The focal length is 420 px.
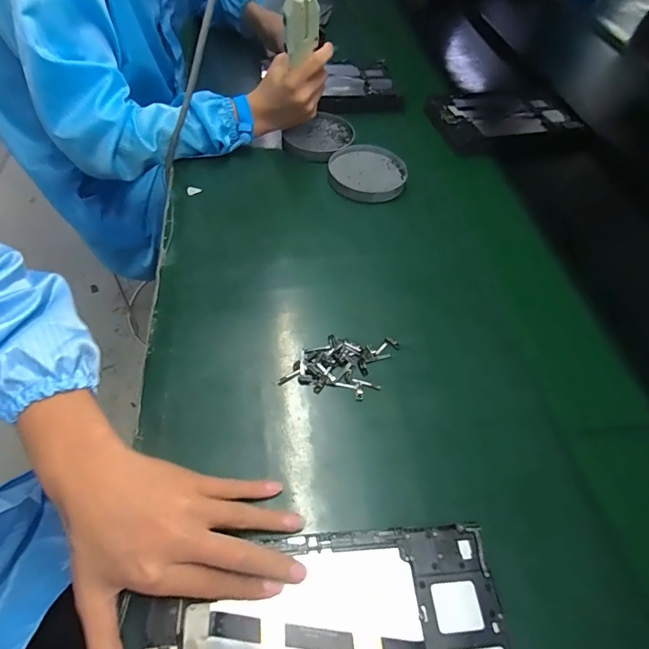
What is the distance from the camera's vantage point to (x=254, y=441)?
364 millimetres

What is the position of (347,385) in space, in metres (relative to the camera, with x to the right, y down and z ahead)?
(0.022, 0.059, 0.416)

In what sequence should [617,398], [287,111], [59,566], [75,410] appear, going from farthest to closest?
[287,111] > [617,398] > [59,566] > [75,410]

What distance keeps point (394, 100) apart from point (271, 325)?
0.525m

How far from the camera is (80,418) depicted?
0.312 metres

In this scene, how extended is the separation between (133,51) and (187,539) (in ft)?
2.155

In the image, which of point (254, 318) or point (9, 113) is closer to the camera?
point (254, 318)

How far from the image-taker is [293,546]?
318 millimetres

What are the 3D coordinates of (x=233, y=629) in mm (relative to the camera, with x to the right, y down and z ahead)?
(-61, 200, 288)

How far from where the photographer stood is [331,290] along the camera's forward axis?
482 mm

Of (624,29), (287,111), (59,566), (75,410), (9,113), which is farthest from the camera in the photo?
(624,29)

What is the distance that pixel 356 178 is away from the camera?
23.95 inches

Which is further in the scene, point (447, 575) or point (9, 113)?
point (9, 113)

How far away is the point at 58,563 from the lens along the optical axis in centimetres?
38.5

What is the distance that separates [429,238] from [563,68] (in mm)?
1329

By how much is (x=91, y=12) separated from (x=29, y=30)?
0.249 ft

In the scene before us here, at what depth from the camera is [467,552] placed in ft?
1.074

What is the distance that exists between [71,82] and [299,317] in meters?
0.415

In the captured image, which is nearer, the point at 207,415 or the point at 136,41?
the point at 207,415

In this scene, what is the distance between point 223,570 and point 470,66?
1765 millimetres

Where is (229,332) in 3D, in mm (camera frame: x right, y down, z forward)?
(-100, 8, 439)

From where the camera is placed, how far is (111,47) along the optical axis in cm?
54.0

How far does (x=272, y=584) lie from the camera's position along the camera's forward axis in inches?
11.86
